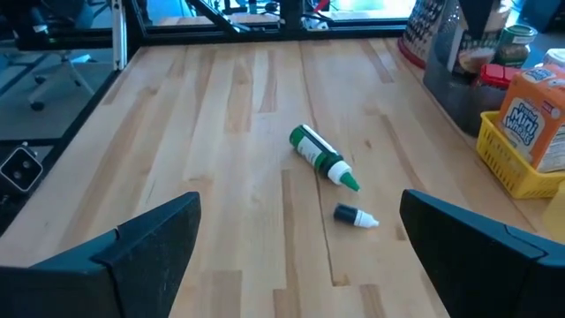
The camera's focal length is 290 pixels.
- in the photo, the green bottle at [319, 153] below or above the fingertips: above
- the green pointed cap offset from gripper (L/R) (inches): right 3
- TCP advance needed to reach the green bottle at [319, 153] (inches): 10
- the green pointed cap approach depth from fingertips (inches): 8
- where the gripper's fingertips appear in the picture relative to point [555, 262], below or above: above
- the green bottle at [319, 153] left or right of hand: right
